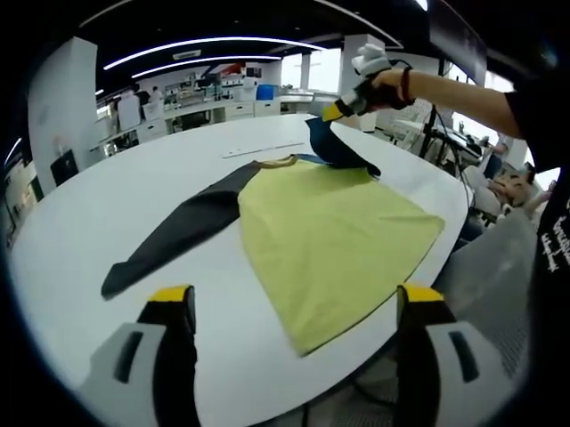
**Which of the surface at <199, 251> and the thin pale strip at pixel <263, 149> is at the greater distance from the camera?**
thin pale strip at pixel <263, 149>

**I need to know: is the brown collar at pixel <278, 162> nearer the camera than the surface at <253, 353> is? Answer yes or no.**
No.

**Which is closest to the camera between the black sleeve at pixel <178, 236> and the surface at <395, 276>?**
surface at <395, 276>

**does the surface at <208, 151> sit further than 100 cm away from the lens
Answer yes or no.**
No.

